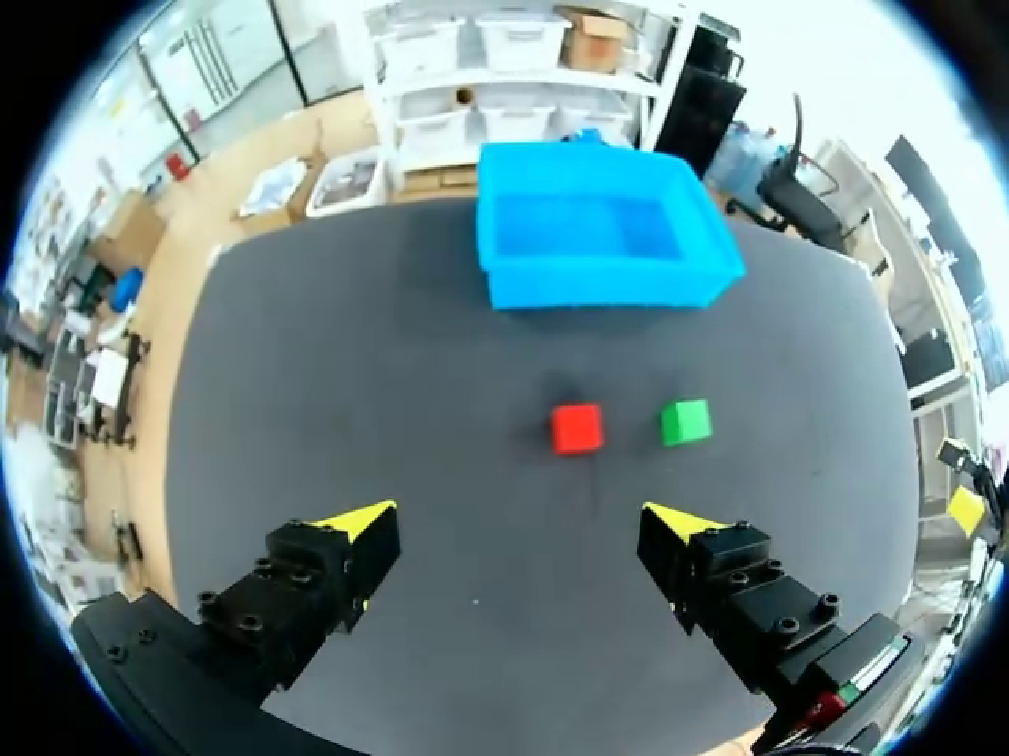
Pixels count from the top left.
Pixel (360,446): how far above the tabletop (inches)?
0.0
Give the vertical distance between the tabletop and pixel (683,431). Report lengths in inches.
1.1
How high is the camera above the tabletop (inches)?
10.1
